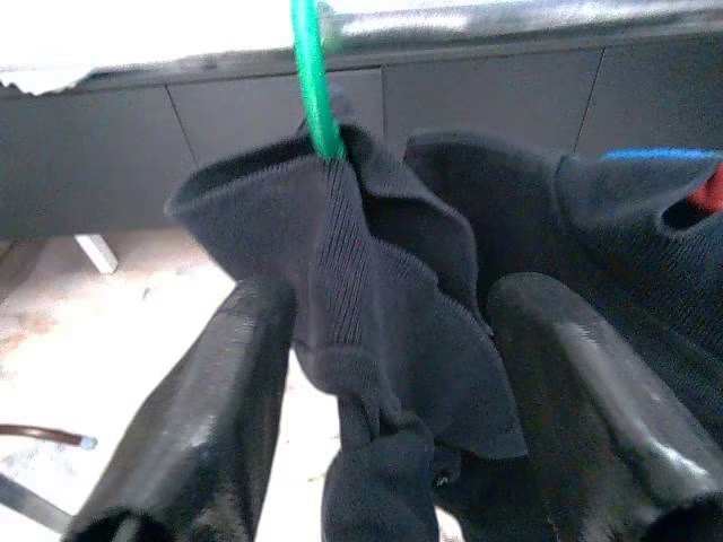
Quick check: how far is the spot at pixel (308, 443) from the spot at pixel (139, 297), in inches?
=> 23.5 inches
Quick check: how far is the spot at pixel (555, 282) from the spot at pixel (393, 486), in inches?
=> 2.6 inches
Quick check: how far is the spot at pixel (59, 295) from the spot at pixel (402, 487), in inches?
=> 51.7 inches
Along the viewing direction, how far away is the spot at pixel (16, 470), in inches?
=> 33.3 inches
distance from camera to the spot at pixel (555, 282), in inches?
=> 3.5 inches
Report the depth value at the spot at pixel (393, 486). Answer in inches.
=> 4.5 inches
What is the range offset of the spot at pixel (139, 297) behind the spot at pixel (402, 487), in inches?
=> 39.9 inches
